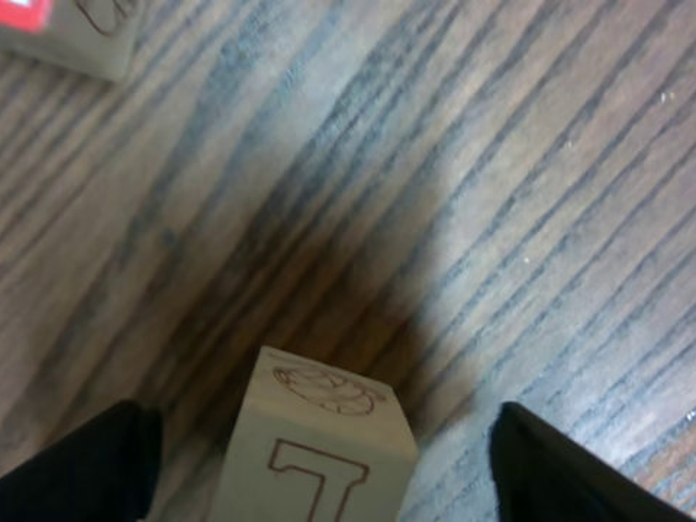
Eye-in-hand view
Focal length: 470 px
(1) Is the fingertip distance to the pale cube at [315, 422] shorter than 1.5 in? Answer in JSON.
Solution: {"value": true}
